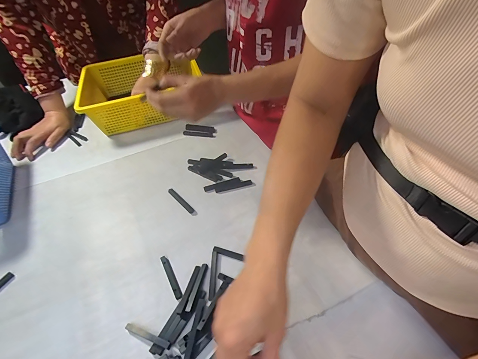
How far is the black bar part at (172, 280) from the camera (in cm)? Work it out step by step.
Edges: (163, 255), (180, 298)
True size ≈ 7.4 cm
Size in the image = √((180 - 163)² + (298 - 255)²) = 46 px
Focal length ≈ 260 px
Distance from the camera = focal length × true size / size in the image = 260 × 7.4 / 46 = 41.8 cm
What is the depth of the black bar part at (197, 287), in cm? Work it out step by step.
Edges: (205, 263), (187, 312)
True size ≈ 7.9 cm
Size in the image = √((205 - 187)² + (312 - 263)²) = 52 px
Distance from the camera = focal length × true size / size in the image = 260 × 7.9 / 52 = 39.5 cm
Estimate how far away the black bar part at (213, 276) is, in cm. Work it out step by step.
Edges: (215, 246), (211, 300)
True size ≈ 8.6 cm
Size in the image = √((215 - 211)² + (300 - 246)²) = 54 px
Distance from the camera = focal length × true size / size in the image = 260 × 8.6 / 54 = 41.4 cm
